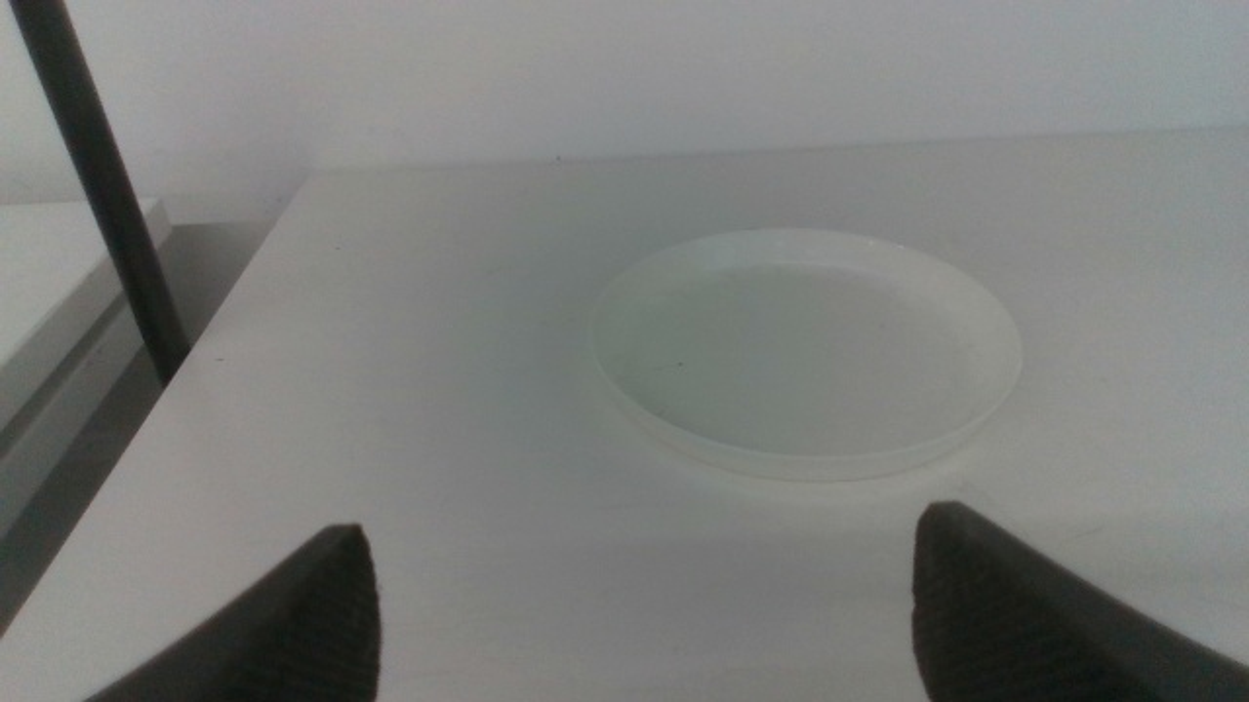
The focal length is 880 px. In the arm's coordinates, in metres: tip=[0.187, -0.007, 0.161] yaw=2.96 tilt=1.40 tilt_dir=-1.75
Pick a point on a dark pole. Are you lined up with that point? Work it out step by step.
Dark pole: at (84, 147)
Spot straight below the gripper: below the picture
Error right in the picture ≈ -0.240 m
Error up in the picture ≈ 0.299 m
Picture right, in the arm's axes = (cos(yaw), sin(yaw)) = (cos(2.96), sin(2.96)) = (-0.984, 0.181)
Picture up, in the arm's axes = (-sin(yaw), cos(yaw)) = (-0.181, -0.984)
Move = error right × picture right + error up × picture up = -0.240 × (-0.984, 0.181) + 0.299 × (-0.181, -0.984) = (0.182, -0.338) m
Goal = tip + move = (0.187, -0.007) + (0.182, -0.338) = (0.369, -0.345) m
Distance to move = √(0.182² + (-0.338)²) = 0.384 m
Lined up (within 0.02 m)? 0.384 ≥ 0.02, so no
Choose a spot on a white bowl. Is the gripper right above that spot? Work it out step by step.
White bowl: at (808, 353)
Spot straight below the gripper: below the picture
Error right in the picture ≈ 0.080 m
Error up in the picture ≈ 0.259 m
Picture right, in the arm's axes = (cos(yaw), sin(yaw)) = (cos(2.96), sin(2.96)) = (-0.984, 0.181)
Picture up, in the arm's axes = (-sin(yaw), cos(yaw)) = (-0.181, -0.984)
Move = error right × picture right + error up × picture up = 0.080 × (-0.984, 0.181) + 0.259 × (-0.181, -0.984) = (-0.126, -0.240) m
Goal = tip + move = (0.187, -0.007) + (-0.126, -0.240) = (0.061, -0.247) m
Distance to move = √((-0.126)² + (-0.240)²) = 0.271 m
Lined up (within 0.02 m)? 0.271 ≥ 0.02, so no
